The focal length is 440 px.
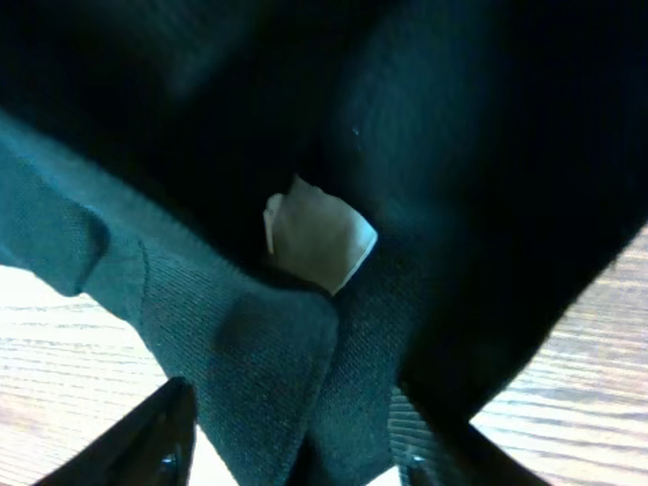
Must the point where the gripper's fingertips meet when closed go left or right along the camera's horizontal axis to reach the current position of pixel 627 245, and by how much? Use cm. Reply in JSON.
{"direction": "right", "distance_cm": 9.0}

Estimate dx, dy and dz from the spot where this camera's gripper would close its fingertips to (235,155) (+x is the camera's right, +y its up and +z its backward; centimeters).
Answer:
(-2.0, 6.2, -4.0)

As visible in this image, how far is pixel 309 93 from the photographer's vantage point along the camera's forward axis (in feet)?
0.41

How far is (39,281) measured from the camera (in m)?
0.20

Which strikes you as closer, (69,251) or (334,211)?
(334,211)

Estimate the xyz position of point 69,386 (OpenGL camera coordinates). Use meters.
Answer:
(-0.143, -0.081, -0.236)

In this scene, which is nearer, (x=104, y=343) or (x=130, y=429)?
(x=130, y=429)

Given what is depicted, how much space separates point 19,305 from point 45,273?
56mm

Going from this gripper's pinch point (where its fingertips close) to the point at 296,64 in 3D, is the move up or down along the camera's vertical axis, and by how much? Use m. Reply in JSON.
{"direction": "up", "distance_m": 0.085}

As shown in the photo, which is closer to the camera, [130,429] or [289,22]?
[130,429]

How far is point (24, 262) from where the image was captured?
0.583 feet

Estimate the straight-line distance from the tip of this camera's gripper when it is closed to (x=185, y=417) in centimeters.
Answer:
2.3

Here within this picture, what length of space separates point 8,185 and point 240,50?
0.363ft

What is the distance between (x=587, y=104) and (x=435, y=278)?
0.06 meters

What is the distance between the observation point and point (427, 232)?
121mm

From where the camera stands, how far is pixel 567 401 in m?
0.16

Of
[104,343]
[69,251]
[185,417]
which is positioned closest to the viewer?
[185,417]

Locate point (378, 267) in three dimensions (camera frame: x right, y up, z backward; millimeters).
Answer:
(15, -7, -123)

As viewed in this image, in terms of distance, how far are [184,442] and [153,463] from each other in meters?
0.02

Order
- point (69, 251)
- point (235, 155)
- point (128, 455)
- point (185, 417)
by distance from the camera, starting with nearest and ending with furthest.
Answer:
1. point (128, 455)
2. point (185, 417)
3. point (235, 155)
4. point (69, 251)

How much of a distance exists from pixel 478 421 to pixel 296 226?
4.41 inches

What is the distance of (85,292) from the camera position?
0.602ft

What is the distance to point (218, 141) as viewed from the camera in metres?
0.14

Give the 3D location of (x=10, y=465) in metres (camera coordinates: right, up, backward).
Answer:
(-0.230, -0.163, -0.302)

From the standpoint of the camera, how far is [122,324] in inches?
7.90

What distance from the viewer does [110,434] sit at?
0.212 ft

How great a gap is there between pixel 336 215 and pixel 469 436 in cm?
7.0
